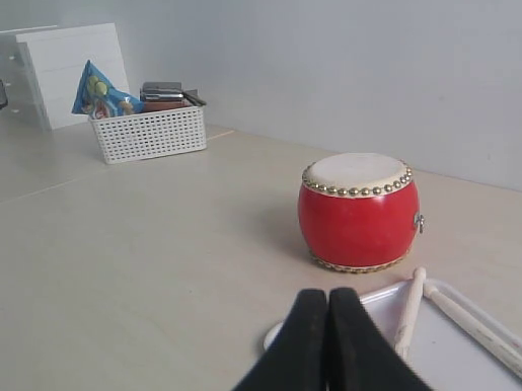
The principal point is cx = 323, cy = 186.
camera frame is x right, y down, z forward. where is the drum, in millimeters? (40, 34, 517)
